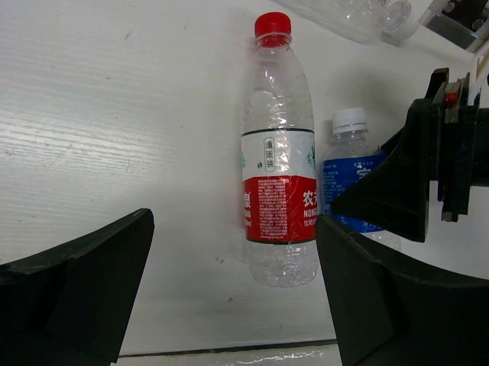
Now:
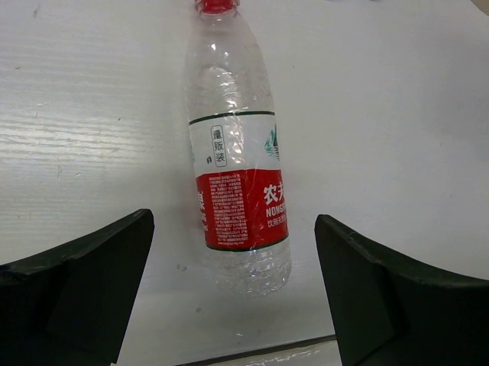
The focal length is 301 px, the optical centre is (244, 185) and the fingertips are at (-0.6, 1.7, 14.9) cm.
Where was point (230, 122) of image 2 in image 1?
[281, 135]
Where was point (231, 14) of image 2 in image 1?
[284, 48]
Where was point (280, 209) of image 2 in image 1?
[314, 212]
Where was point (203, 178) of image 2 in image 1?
[252, 181]
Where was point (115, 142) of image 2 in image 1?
[176, 145]
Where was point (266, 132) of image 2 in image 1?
[308, 146]
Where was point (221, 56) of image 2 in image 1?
[274, 82]
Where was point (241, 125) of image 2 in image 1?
[289, 138]
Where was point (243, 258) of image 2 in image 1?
[281, 250]
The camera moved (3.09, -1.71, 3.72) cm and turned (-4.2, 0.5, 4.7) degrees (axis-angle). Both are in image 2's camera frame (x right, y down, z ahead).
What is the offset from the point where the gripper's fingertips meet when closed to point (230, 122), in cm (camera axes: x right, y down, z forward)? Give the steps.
Same point in image 1: (281, 135)
Lens distortion: small
Without the rotation = (281, 135) rotated by (4.2, -0.5, -4.7) degrees = (274, 109)
Shift in x = 274 - 230 = 44 px
Pixels from centre = 274 - 244 = 30 px
Depth = (focal length × move right - pixels from centre × move ahead) / shift = (301 × 3.09 - 30 × 3.72) / 44 = (930.09 - 111.6) / 44 = 818.49 / 44 = 18.6 cm
Right of the camera = (x - centre x) × depth / focal length = (230 - 244) × 18.6 / 301 = -0.9 cm
Down from the camera = (y - centre y) × depth / focal length = (122 - 185) × 18.6 / 301 = -3.9 cm
Offset = (right, down, depth) - fingertips = (-0.9, -3.9, 18.6) - (-0.6, 1.7, 14.9) = (-0.3, -5.6, 3.7) cm
Between the fingers? no
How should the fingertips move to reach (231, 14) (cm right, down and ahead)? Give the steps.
Same point in image 1: (284, 48)
Lens distortion: small
Without the rotation = (284, 48) rotated by (4.2, -0.5, -4.7) degrees = (270, 18)
Shift in x = 270 - 231 = 39 px
Pixels from centre = 270 - 244 = 26 px
Depth = (focal length × move right - pixels from centre × move ahead) / shift = (301 × 3.09 - 26 × 3.72) / 39 = (930.09 - 96.72) / 39 = 833.37 / 39 = 21.4 cm
Right of the camera ≈ -0.9 cm
Down from the camera ≈ -12.4 cm
Offset = (right, down, depth) - fingertips = (-0.9, -12.4, 21.4) - (-0.6, 1.7, 14.9) = (-0.3, -14.1, 6.5) cm
Between the fingers? no
